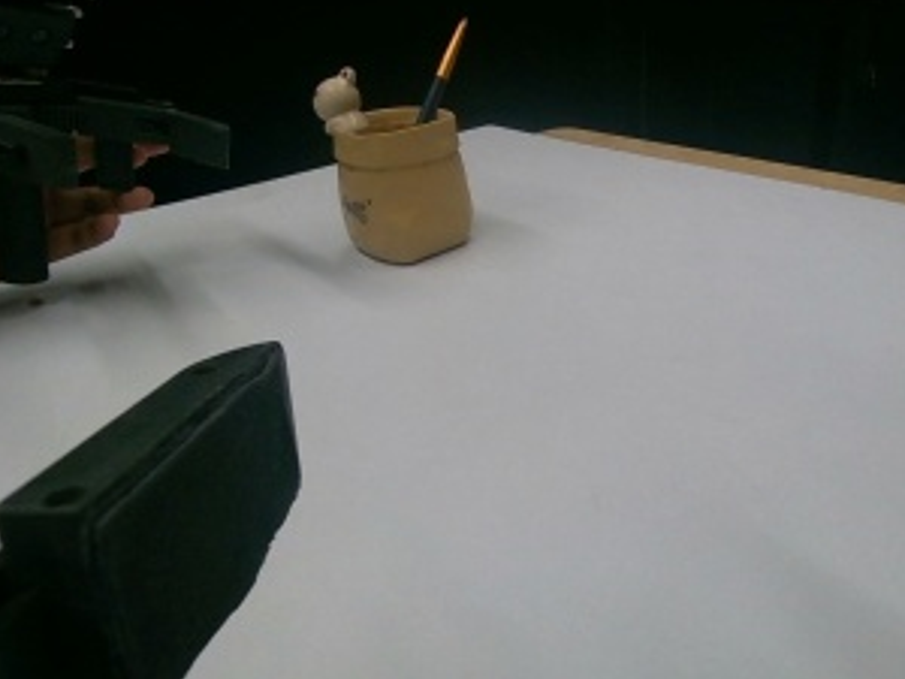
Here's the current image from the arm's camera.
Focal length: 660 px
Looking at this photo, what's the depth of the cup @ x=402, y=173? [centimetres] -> 37 cm.
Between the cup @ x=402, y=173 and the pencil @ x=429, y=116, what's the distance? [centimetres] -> 5 cm.
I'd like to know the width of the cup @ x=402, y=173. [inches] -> 3 in.
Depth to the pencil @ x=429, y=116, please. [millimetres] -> 392 mm.
